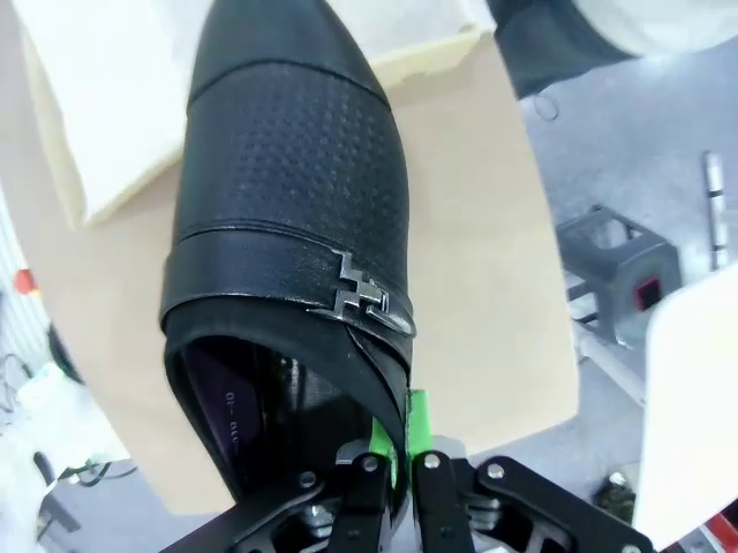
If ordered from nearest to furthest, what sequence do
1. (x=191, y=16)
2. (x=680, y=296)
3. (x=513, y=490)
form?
1. (x=513, y=490)
2. (x=191, y=16)
3. (x=680, y=296)

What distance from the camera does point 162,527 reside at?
171.0cm

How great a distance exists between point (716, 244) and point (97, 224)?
1.926 meters

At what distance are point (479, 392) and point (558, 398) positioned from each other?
10.6 cm

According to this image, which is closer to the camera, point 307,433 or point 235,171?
point 235,171

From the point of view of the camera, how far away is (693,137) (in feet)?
3.832

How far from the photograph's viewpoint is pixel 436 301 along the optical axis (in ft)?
1.379

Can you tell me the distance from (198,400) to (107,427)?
646 mm

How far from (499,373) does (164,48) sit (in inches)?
19.80

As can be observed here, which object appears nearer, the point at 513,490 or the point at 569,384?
the point at 513,490

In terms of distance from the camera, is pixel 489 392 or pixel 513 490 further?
pixel 489 392

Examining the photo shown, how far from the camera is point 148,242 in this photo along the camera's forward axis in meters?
0.401

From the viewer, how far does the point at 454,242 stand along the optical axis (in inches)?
15.85

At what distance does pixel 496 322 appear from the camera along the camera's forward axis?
427mm

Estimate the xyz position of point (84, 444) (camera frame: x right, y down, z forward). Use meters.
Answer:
(-0.463, 0.258, 0.535)

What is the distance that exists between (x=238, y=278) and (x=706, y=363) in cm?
61.4

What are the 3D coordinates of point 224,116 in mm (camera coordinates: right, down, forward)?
(-48, -56, 126)

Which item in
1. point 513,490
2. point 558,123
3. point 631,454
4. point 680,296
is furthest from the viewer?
point 631,454

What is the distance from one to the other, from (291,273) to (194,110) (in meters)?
0.081

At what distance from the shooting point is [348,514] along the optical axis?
0.082 metres

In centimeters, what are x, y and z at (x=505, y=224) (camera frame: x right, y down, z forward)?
(13.6, -6.2, 39.8)

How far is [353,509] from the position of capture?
0.275 feet

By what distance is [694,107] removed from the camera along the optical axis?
3.714 ft
